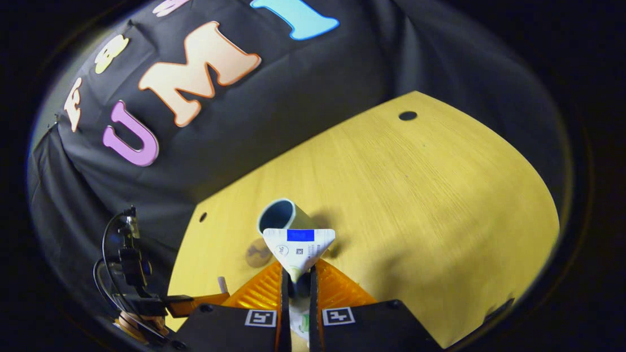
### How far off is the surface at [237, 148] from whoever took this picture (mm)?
roughly 606 mm

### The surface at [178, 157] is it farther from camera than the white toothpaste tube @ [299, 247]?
yes

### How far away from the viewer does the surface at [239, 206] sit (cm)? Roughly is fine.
roughly 57 cm

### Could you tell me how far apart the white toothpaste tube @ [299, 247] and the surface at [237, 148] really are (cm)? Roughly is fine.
roughly 59 cm

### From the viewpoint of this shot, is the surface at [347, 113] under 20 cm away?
no

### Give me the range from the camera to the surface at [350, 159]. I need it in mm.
roughly 455 mm

